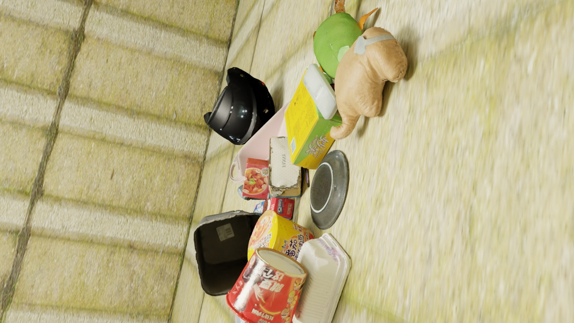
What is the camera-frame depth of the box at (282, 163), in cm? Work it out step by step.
Edge pixels: (285, 137), (285, 197)
Physical size parallel to the image plane ≈ 16.0 cm
Size in pixels = 197 - 137 = 60 px
Focal length ≈ 410 px
Depth = focal length * physical size / size in pixels = 410 * 16.0 / 60 = 109.3 cm
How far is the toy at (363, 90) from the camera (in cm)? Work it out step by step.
Edge pixels: (395, 38), (330, 136)
Physical size parallel to the image plane ≈ 22.5 cm
Size in pixels = sqrt((395 - 330)^2 + (136 - 38)^2) = 118 px
Depth = focal length * physical size / size in pixels = 410 * 22.5 / 118 = 78.2 cm
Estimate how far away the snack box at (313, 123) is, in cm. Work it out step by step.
Edge pixels: (330, 81), (291, 161)
Physical size parallel to the image plane ≈ 22.0 cm
Size in pixels = sqrt((330 - 291)^2 + (161 - 81)^2) = 89 px
Depth = focal length * physical size / size in pixels = 410 * 22.0 / 89 = 101.3 cm
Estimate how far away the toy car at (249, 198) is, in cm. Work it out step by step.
Edge pixels: (240, 185), (263, 200)
Physical size parallel to the image plane ≈ 8.1 cm
Size in pixels = sqrt((263 - 240)^2 + (200 - 185)^2) = 27 px
Depth = focal length * physical size / size in pixels = 410 * 8.1 / 27 = 123.0 cm
